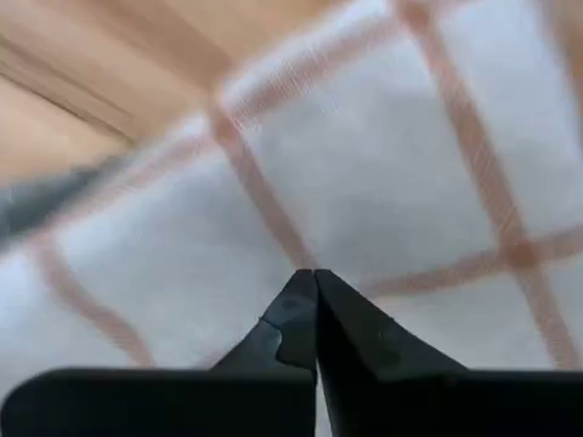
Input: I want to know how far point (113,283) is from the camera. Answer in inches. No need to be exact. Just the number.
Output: 6
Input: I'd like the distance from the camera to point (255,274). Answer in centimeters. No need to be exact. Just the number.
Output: 17
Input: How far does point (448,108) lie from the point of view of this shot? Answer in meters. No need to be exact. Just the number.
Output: 0.17
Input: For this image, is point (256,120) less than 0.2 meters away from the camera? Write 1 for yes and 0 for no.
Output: 1
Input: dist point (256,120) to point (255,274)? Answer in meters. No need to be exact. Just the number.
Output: 0.07
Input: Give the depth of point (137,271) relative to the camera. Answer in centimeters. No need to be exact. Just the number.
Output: 16
